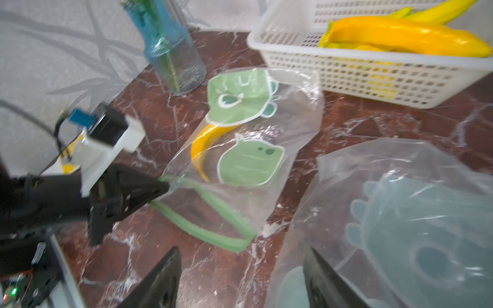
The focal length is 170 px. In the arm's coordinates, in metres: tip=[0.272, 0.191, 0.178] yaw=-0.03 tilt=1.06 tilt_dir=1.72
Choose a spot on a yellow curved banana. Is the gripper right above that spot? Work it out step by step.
Yellow curved banana: at (213, 132)
Spot straight below the gripper: (279, 266)
Error right in the image ≈ -0.092 m
Error up in the image ≈ 0.195 m
Image right, in the arm's axes = (cos(yaw), sin(yaw)) = (cos(-0.03), sin(-0.03)) = (1.000, -0.030)
Image up, in the arm's axes = (-sin(yaw), cos(yaw)) = (0.030, 1.000)
Move = error right × image right + error up × image up = -0.092 × (1.000, -0.030) + 0.195 × (0.030, 1.000) = (-0.086, 0.198) m
Goal = tip + move = (0.272, 0.191) + (-0.086, 0.198) = (0.186, 0.389) m
Length of the move = √((-0.086)² + 0.198²) = 0.216 m
Lined up (within 0.02 m)? 0.216 ≥ 0.02, so no
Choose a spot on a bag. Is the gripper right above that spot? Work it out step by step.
Bag: at (252, 119)
Spot straight below the gripper: (279, 266)
Error right in the image ≈ -0.017 m
Error up in the image ≈ 0.200 m
Image right, in the arm's axes = (cos(yaw), sin(yaw)) = (cos(-0.03), sin(-0.03)) = (1.000, -0.030)
Image up, in the arm's axes = (-sin(yaw), cos(yaw)) = (0.030, 1.000)
Move = error right × image right + error up × image up = -0.017 × (1.000, -0.030) + 0.200 × (0.030, 1.000) = (-0.011, 0.201) m
Goal = tip + move = (0.272, 0.191) + (-0.011, 0.201) = (0.261, 0.392) m
Length of the move = √((-0.011)² + 0.201²) = 0.201 m
Lined up (within 0.02 m)? 0.201 ≥ 0.02, so no
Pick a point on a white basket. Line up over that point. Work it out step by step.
White basket: at (415, 80)
Spot straight below the gripper: (279, 266)
Error right in the image ≈ 0.210 m
Error up in the image ≈ 0.198 m
Image right, in the arm's axes = (cos(yaw), sin(yaw)) = (cos(-0.03), sin(-0.03)) = (1.000, -0.030)
Image up, in the arm's axes = (-sin(yaw), cos(yaw)) = (0.030, 1.000)
Move = error right × image right + error up × image up = 0.210 × (1.000, -0.030) + 0.198 × (0.030, 1.000) = (0.216, 0.192) m
Goal = tip + move = (0.272, 0.191) + (0.216, 0.192) = (0.488, 0.383) m
Length of the move = √(0.216² + 0.192²) = 0.289 m
Lined up to begin with (within 0.02 m)? 0.289 ≥ 0.02, so no
